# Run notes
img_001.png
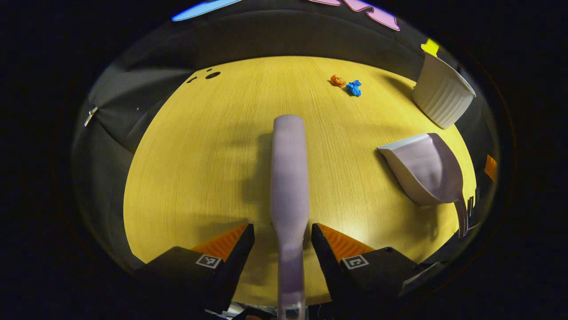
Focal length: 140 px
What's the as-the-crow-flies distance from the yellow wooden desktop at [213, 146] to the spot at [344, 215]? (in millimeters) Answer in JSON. {"value_mm": 231}
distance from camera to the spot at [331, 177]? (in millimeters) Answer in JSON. {"value_mm": 185}
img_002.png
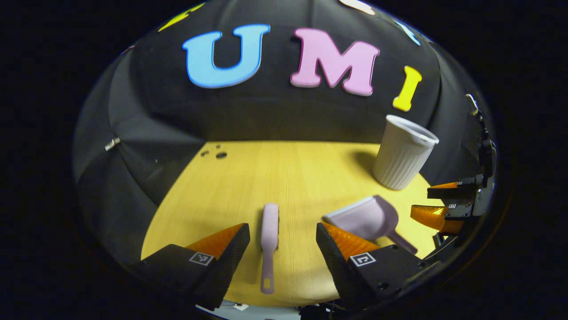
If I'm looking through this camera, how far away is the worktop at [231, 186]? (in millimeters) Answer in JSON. {"value_mm": 429}
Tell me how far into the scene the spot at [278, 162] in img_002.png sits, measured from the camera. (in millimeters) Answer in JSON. {"value_mm": 545}
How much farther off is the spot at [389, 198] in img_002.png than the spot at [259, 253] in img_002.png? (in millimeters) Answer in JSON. {"value_mm": 114}
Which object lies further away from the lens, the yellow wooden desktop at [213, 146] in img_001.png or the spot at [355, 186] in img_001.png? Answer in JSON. {"value": "yellow wooden desktop at [213, 146] in img_001.png"}
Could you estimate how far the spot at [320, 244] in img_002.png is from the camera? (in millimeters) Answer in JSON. {"value_mm": 126}
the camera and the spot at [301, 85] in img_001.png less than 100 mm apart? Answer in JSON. {"value": false}
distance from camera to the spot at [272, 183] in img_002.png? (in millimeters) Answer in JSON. {"value_mm": 448}
